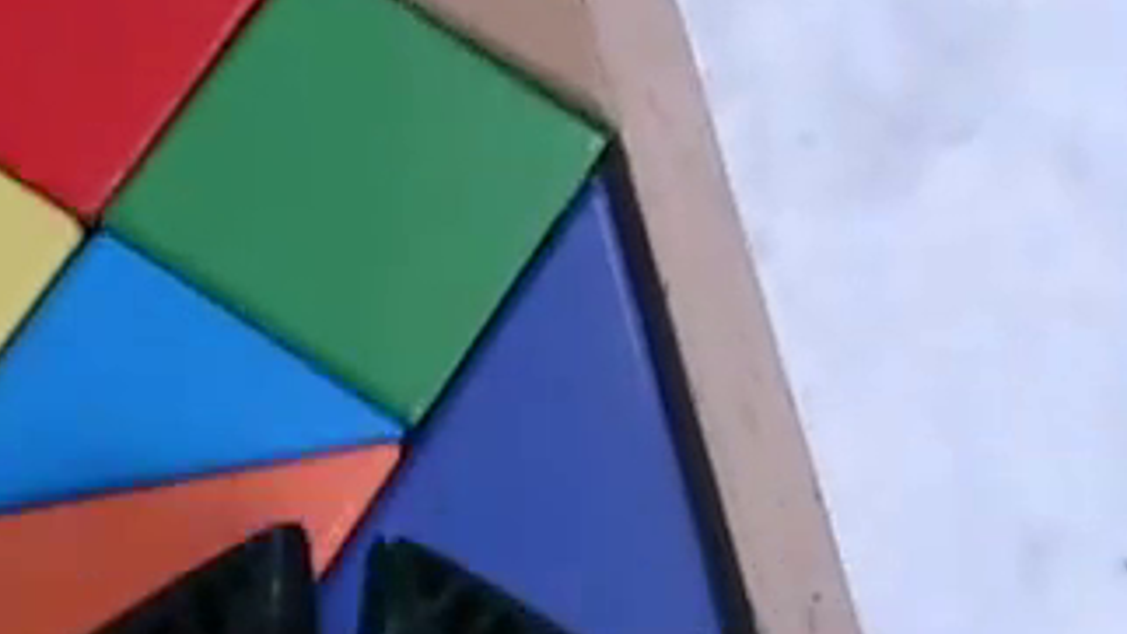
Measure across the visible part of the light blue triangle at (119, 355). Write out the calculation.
Physical size ~ 2.3 cm
Edge pixels: (98, 237), (143, 485)
Apparent size = sqrt((143 - 98)**2 + (485 - 237)**2) = 252 px
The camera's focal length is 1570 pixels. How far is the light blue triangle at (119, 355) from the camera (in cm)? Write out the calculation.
Distance = focal length * physical size / apparent size = 1570 * 2.3 / 252 = 14.3 cm
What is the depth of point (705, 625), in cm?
14.2
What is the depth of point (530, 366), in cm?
14.6
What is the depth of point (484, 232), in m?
0.147
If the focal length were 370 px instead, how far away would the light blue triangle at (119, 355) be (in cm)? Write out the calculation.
Distance = focal length * physical size / apparent size = 370 * 2.3 / 252 = 3.4 cm
